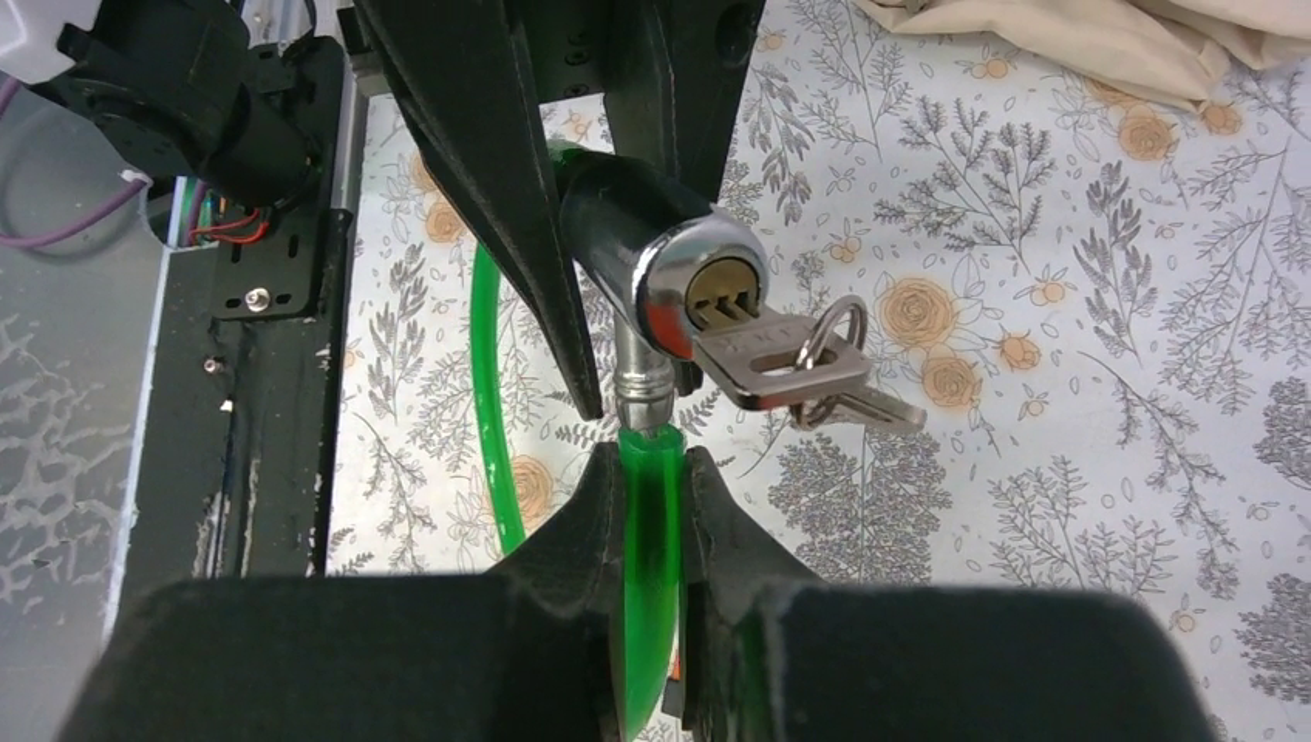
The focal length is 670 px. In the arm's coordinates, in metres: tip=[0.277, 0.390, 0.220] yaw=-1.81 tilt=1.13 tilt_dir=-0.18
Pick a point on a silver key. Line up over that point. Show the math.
Silver key: pixel (776, 359)
Going straight down, the gripper lands at: (658, 460)
Error right in the picture: about 0.025 m
Error up in the picture: about 0.005 m
Picture right, in the arm's axes = (cos(yaw), sin(yaw)) = (cos(-1.81), sin(-1.81)) = (-0.237, -0.972)
Picture up, in the arm's axes = (-sin(yaw), cos(yaw)) = (0.972, -0.237)
Move = error right * picture right + error up * picture up = 0.025 * (-0.237, -0.972) + 0.005 * (0.972, -0.237) = (-0.001, -0.025) m
New position = tip + move = (0.277, 0.390) + (-0.001, -0.025) = (0.276, 0.365) m
Length of the move = sqrt((-0.001)^2 + (-0.025)^2) = 0.025 m
Lined up before moving (within 0.02 m)? 0.025 >= 0.02, so no
